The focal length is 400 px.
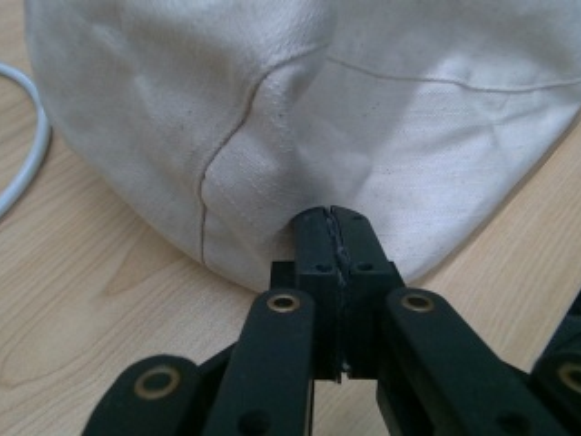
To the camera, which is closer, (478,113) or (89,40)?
(89,40)

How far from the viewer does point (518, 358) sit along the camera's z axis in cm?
13.7

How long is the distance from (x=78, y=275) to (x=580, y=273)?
0.640 feet

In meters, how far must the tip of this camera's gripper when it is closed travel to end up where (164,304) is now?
0.07

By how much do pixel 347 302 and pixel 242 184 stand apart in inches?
1.34

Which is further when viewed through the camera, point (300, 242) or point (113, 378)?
point (113, 378)

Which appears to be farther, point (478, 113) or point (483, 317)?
point (478, 113)

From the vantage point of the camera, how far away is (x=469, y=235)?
0.529 feet

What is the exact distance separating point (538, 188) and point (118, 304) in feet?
0.60

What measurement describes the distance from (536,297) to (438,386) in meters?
0.12

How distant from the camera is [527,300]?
0.15 metres

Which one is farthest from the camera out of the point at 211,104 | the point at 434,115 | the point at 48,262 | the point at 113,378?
the point at 434,115

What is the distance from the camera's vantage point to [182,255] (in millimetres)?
157

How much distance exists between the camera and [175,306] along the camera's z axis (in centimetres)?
14.6

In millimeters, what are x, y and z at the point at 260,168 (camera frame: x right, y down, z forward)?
(-6, -11, 85)

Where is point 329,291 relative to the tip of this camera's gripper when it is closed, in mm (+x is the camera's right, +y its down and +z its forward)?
(-1, 7, -37)

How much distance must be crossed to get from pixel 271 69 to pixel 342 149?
10.6 cm

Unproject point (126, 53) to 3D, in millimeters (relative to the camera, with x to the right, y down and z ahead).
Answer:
(-36, -36, 85)

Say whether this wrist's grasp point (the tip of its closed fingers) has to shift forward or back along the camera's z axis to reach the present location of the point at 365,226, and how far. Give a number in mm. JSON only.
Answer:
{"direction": "back", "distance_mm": 19}

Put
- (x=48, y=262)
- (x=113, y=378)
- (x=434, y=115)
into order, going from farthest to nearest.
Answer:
1. (x=434, y=115)
2. (x=48, y=262)
3. (x=113, y=378)

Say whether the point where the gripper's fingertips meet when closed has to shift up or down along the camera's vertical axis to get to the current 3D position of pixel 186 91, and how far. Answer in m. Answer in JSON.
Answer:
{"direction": "up", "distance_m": 0.034}

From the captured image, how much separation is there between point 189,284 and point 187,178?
0.07m

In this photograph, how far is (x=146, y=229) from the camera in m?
0.16

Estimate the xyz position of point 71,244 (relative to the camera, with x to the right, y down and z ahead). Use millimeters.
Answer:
(-89, 11, 159)

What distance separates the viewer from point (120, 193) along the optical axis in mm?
122

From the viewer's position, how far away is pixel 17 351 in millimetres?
137

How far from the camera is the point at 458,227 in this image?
6.17 inches
